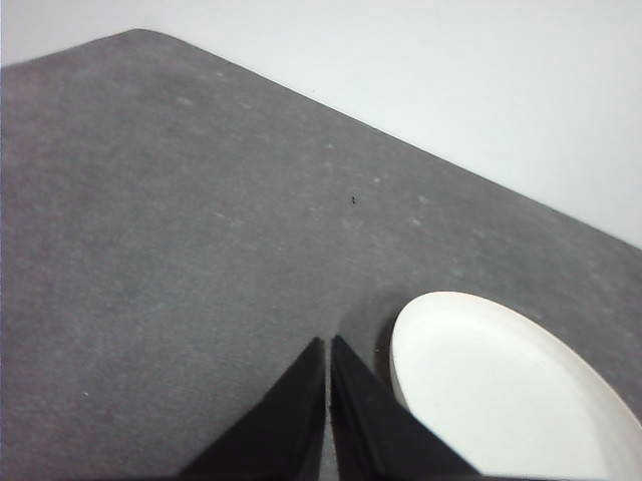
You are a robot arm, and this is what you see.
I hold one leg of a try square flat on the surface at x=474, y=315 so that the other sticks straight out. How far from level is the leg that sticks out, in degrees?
46 deg
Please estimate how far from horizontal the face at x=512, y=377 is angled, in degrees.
1 deg
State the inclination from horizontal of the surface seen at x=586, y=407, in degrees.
29 deg
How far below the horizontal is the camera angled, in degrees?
32 deg
